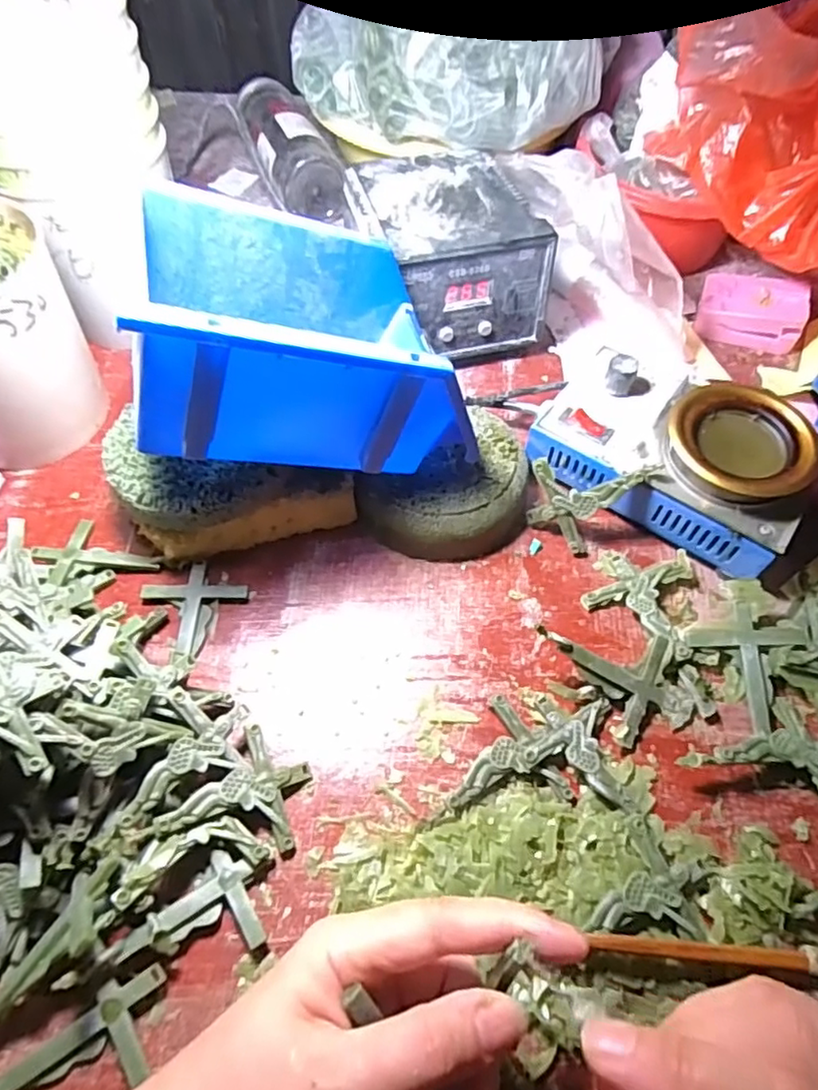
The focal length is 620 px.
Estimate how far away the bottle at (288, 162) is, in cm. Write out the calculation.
Edge pixels: (256, 78), (347, 228)
Real span ≈ 15.3 cm
Apparent span = √((347 - 256)² + (228 - 78)²) = 175 px
Distance from the camera = focal length × real span / apparent span = 620 × 15.3 / 175 = 54.2 cm
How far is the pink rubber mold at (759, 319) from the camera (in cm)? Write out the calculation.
Edge pixels: (696, 314), (810, 314)
Real span ≈ 8.5 cm
Apparent span = 810 - 696 = 114 px
Distance from the camera = focal length × real span / apparent span = 620 × 8.5 / 114 = 46.2 cm
